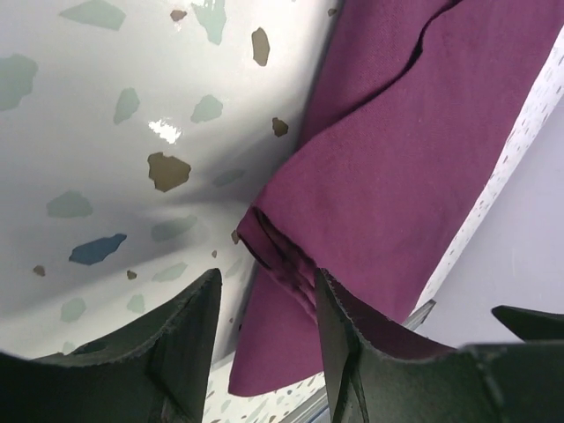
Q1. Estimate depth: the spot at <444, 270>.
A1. approximately 73.6 cm

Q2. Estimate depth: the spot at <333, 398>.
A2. approximately 9.5 cm

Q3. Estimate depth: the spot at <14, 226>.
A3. approximately 10.2 cm

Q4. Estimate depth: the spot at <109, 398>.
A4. approximately 5.1 cm

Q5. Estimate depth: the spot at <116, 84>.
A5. approximately 10.1 cm

